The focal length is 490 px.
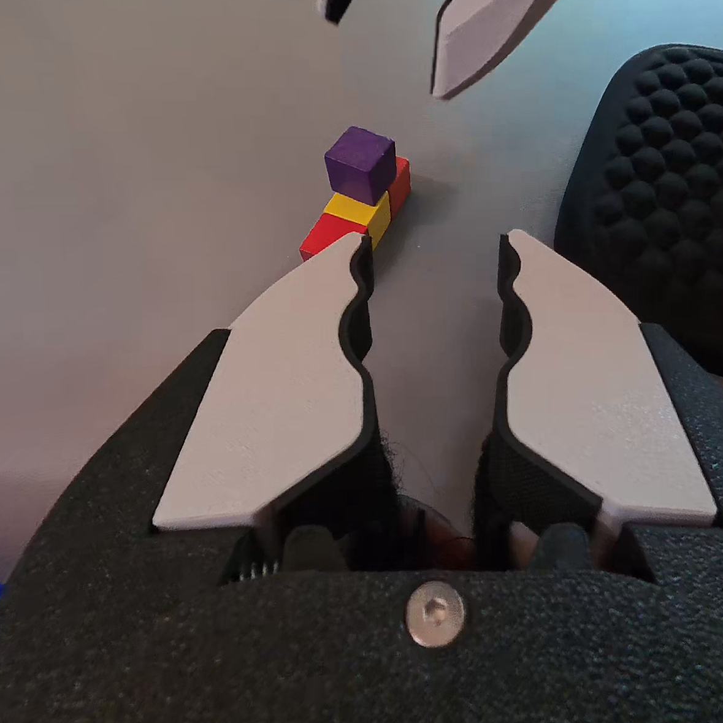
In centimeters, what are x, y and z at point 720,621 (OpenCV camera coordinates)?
(3.6, 2.5, 5.0)

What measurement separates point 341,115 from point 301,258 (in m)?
0.090

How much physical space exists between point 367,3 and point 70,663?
340 millimetres

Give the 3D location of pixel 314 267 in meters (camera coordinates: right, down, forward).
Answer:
(-0.010, -0.022, 0.112)

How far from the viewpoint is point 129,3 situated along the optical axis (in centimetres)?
30.1

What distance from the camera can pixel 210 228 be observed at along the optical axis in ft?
0.738

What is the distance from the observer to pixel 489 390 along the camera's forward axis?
7.15 inches

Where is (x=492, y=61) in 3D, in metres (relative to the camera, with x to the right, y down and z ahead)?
(0.036, -0.084, 0.122)

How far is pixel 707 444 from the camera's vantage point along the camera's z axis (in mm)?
67

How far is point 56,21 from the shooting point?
29.8cm

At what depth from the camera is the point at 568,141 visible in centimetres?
22.1

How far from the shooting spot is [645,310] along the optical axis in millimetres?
170

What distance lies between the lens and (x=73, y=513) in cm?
7.5

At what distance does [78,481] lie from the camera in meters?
0.078
